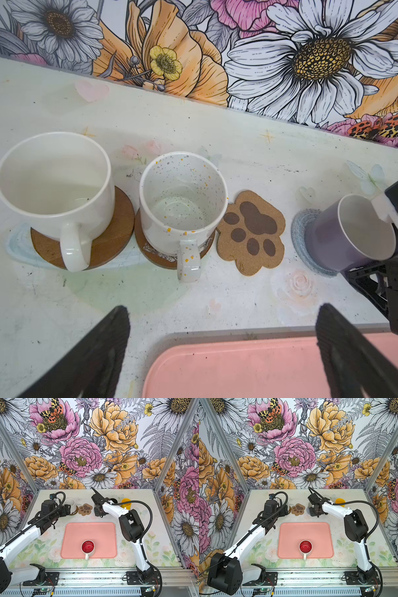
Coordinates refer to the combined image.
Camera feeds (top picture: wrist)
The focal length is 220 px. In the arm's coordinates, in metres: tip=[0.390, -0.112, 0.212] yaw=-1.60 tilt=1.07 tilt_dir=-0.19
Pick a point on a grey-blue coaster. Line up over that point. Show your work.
Grey-blue coaster: pixel (301, 234)
Going straight down, the gripper lands at: (173, 339)
Offset right in the image ≈ 0.186 m
Offset up in the image ≈ 0.134 m
Image right, in the arm's axes = (cos(yaw), sin(yaw)) = (cos(-1.60), sin(-1.60)) = (-0.029, -1.000)
Image up, in the arm's axes = (-sin(yaw), cos(yaw)) = (1.000, -0.029)
Move = offset right · image right + offset up · image up = 0.186 · (-0.029, -1.000) + 0.134 · (1.000, -0.029) = (0.129, -0.190) m
Goal = tip + move = (0.390, -0.112) + (0.129, -0.190) = (0.519, -0.302) m
Distance to move = √(0.129² + (-0.190)²) = 0.230 m
Already lined up (within 0.02 m)? 0.230 ≥ 0.02, so no
